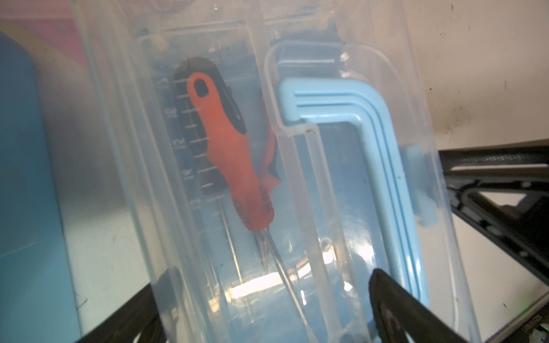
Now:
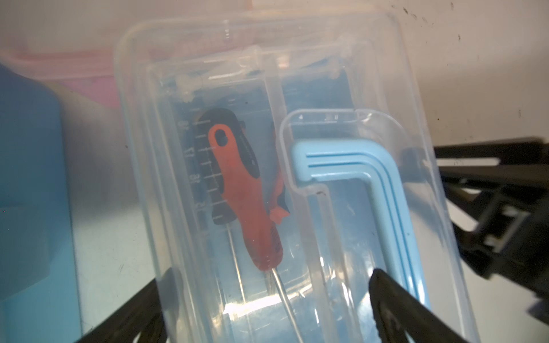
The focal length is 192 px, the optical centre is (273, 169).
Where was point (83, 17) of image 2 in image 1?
out of view
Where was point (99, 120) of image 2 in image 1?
[79, 83]
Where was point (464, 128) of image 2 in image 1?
[455, 98]
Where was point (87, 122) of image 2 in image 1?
[66, 86]
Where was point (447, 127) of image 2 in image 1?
[438, 97]
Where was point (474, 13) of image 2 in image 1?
out of view
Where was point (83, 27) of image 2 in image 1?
out of view
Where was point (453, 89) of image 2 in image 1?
[445, 59]
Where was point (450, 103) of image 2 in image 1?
[442, 73]
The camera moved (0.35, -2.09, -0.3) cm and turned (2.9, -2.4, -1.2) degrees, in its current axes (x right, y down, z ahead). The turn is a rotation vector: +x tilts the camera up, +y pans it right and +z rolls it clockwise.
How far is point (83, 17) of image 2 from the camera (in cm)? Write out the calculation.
Match in image 1: out of view, so can't triangulate
Estimated depth: about 17.9 cm
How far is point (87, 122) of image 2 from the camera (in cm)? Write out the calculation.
Match in image 1: (66, 86)
Lens distortion: small
Corrected for the turn = (66, 86) rotated by (-2.9, 2.4, 1.2) degrees = (88, 97)
Shift in y = 97 - 122 = -25 px
Pixels from centre = 97 - 169 = -72 px
Depth = (focal length * move down - pixels from centre * move ahead) / shift = (192 * (-2.09) - (-72) * (-0.3)) / (-25) = (-401.28 - 21.6) / (-25) = -422.88 / (-25) = 16.9 cm
